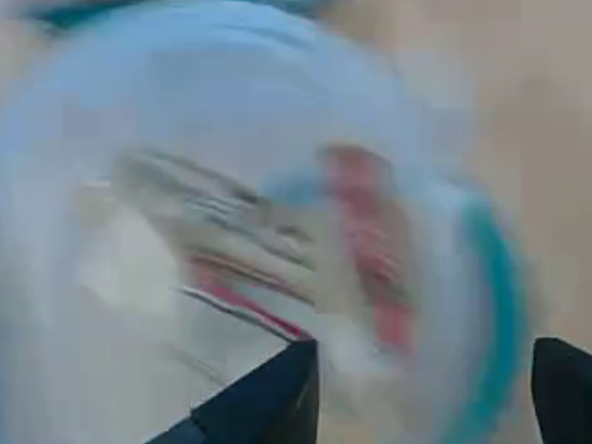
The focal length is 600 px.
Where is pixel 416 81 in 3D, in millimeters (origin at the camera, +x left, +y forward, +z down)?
(-47, 226, -53)

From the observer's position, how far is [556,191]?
0.643 feet

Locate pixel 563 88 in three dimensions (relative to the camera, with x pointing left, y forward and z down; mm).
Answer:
(-92, 197, -46)

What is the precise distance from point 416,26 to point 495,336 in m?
0.123

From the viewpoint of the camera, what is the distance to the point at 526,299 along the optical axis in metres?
0.194

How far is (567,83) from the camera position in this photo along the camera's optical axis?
0.196m

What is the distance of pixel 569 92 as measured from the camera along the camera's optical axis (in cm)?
19.6

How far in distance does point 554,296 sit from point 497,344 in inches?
0.99

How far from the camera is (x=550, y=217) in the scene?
196mm

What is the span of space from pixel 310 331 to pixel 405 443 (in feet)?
0.169

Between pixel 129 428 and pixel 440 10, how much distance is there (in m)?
0.202

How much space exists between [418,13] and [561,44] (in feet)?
0.191

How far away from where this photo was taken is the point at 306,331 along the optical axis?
21.4 cm

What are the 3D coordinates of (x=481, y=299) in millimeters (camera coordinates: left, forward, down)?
(-64, 196, 27)

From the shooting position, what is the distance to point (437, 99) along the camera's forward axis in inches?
8.74

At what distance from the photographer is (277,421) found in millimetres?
75

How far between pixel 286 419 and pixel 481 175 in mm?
154

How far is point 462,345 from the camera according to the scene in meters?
0.194
